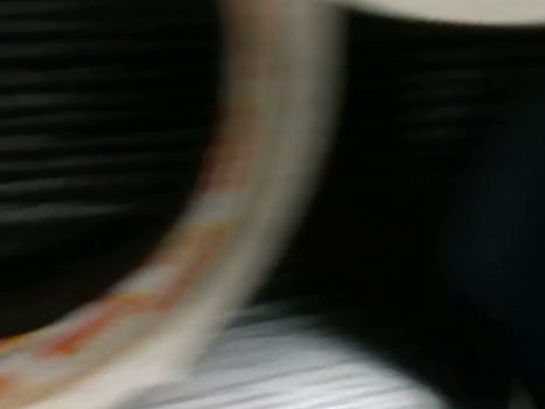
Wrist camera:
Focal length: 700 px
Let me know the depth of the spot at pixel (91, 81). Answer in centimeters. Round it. 10
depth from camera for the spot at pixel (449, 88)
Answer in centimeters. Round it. 11
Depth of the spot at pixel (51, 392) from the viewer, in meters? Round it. 0.11
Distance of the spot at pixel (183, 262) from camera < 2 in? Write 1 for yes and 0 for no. 0
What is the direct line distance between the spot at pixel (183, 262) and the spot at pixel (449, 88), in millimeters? 51
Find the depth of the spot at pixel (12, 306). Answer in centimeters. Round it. 11
